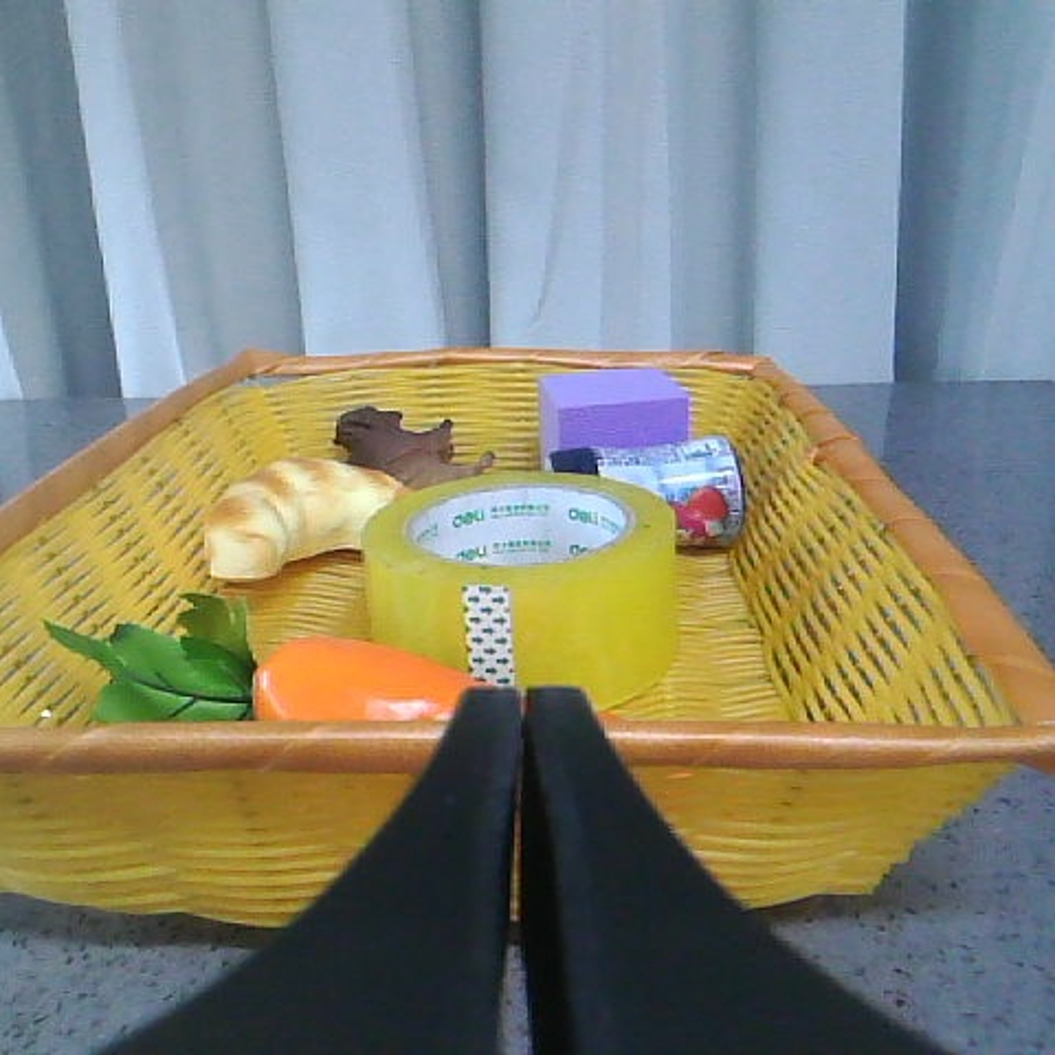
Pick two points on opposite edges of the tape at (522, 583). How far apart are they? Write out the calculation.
Actual size ≈ 10.2 cm
Opposite edges: (369, 574), (675, 599)
Size in the image = √((675 - 369)² + (599 - 574)²) = 307 px
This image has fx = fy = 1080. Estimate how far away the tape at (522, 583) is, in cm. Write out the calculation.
Distance = focal length · actual size / size in the image = 1080 · 10.2 / 307 = 35.9 cm
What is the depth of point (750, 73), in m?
0.681
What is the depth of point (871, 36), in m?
0.660
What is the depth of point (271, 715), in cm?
29.4
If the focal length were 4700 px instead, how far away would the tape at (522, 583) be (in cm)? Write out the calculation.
Distance = focal length · actual size / size in the image = 4700 · 10.2 / 307 = 156.2 cm
